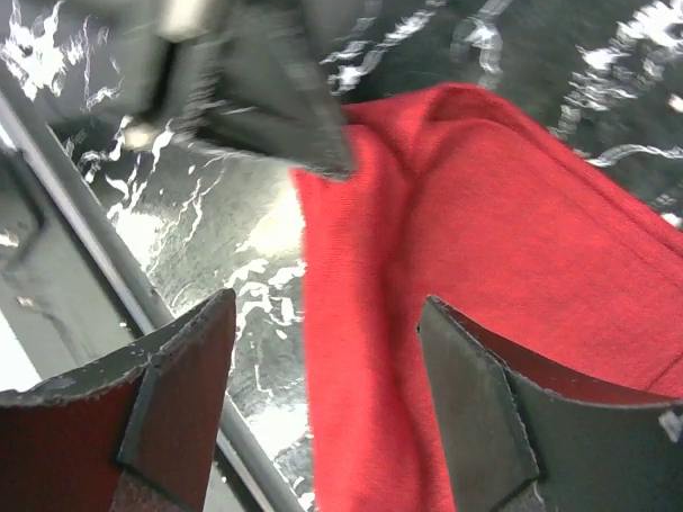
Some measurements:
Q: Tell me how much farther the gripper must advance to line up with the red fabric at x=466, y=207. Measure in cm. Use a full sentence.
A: The red fabric at x=466, y=207 lies ahead of the gripper tips, along the gripper axis, by 7.4 centimetres.
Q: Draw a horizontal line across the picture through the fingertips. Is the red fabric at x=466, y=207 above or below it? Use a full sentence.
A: The red fabric at x=466, y=207 appears above the fingertips in the picture.
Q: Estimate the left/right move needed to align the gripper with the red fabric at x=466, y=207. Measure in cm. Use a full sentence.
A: I need to move sideways to line up with the red fabric at x=466, y=207, and the move is 7.1 centimetres to the right.
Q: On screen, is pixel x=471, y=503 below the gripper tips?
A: Yes.
